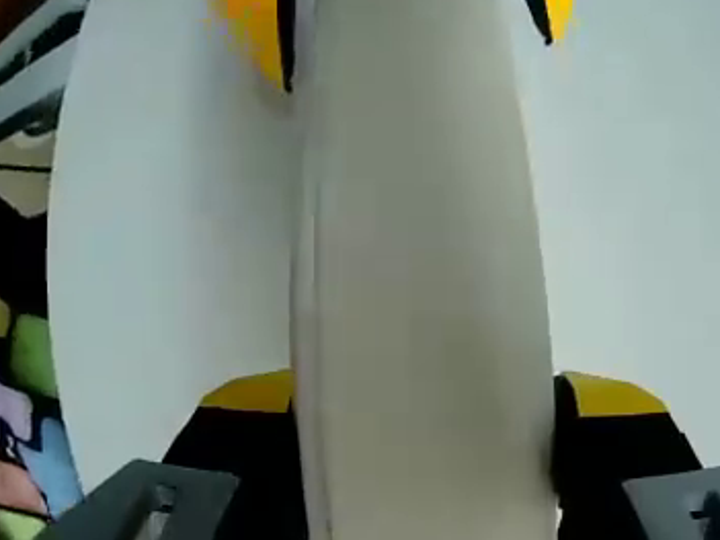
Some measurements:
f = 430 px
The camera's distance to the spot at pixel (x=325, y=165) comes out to 9 cm.
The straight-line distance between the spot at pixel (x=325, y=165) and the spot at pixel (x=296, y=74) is 11 cm.
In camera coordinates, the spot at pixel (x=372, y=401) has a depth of 8 cm.
